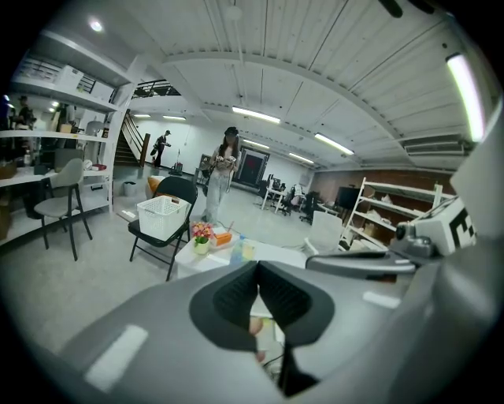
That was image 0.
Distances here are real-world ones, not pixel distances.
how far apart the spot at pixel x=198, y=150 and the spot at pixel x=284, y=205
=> Approximately 4.09 m.
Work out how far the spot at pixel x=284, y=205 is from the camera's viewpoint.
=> Approximately 4.46 m.
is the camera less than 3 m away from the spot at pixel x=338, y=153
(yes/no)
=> No.
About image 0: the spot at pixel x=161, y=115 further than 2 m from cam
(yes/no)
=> Yes.
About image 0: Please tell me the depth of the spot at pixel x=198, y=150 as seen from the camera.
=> Approximately 4.38 m.
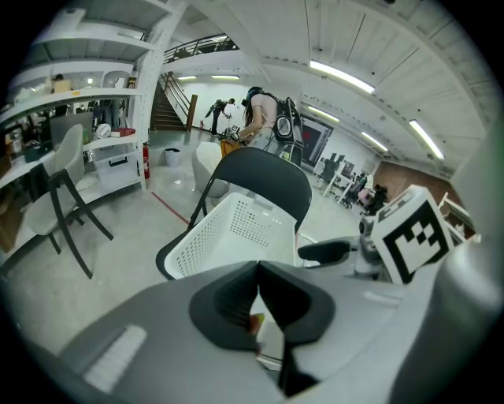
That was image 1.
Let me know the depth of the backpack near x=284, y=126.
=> Approximately 0.80 m.
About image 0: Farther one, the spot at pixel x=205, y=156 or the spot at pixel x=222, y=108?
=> The spot at pixel x=205, y=156.
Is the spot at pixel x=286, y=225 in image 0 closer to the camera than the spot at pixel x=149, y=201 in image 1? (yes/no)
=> No.
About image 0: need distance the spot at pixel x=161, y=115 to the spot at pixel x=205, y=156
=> Approximately 3.17 m.
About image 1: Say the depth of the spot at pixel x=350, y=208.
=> Approximately 3.19 m.
